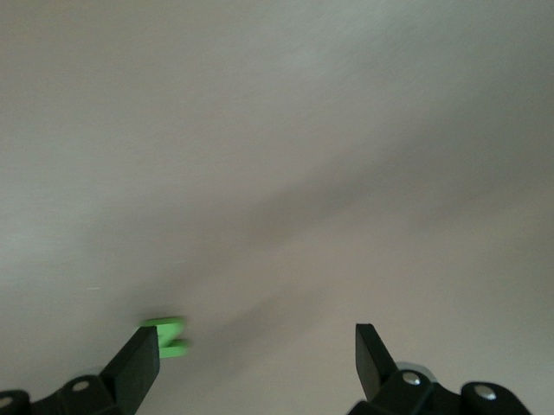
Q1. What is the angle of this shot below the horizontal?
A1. Around 77 degrees.

